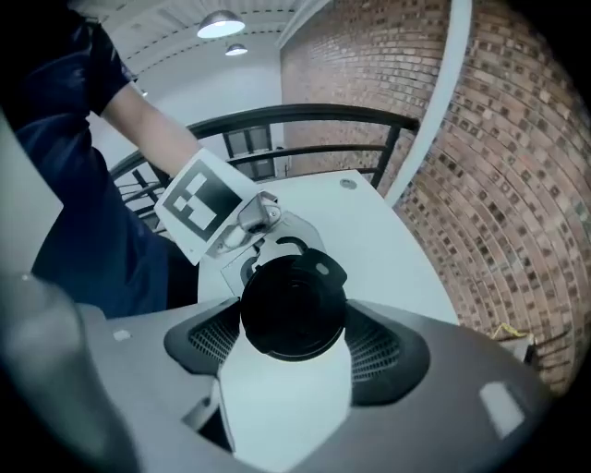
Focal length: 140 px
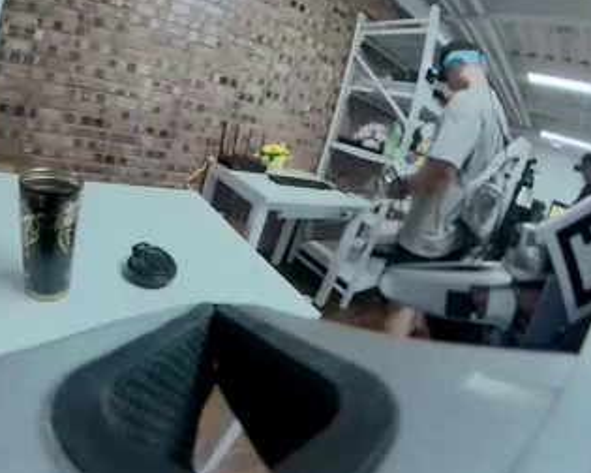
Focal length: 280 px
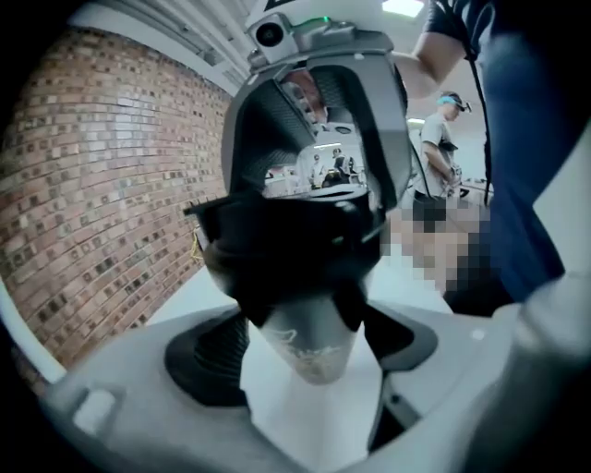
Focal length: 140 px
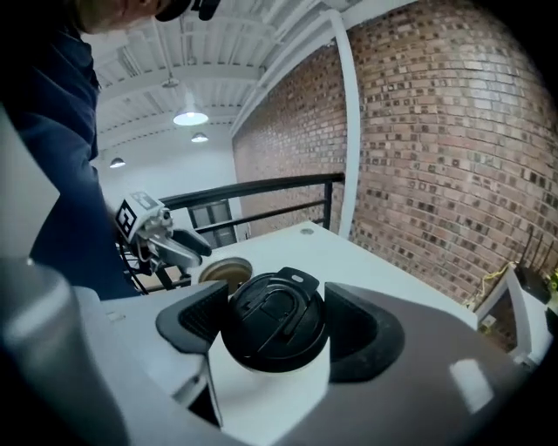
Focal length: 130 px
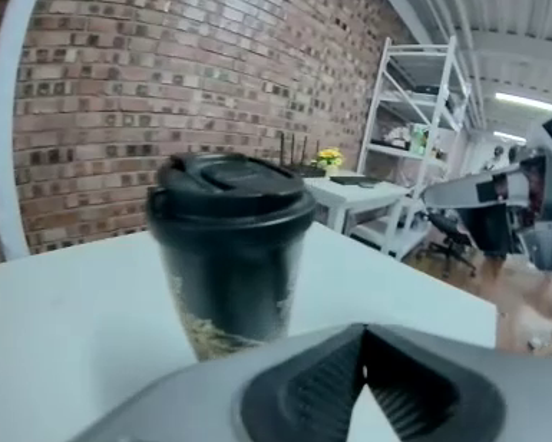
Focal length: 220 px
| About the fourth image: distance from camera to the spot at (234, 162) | 443 cm |
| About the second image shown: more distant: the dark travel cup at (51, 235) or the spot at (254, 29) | the spot at (254, 29) |
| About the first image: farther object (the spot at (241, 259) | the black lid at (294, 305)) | the spot at (241, 259) |
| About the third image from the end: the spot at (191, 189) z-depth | 90 cm |
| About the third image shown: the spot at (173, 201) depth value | 75 cm |
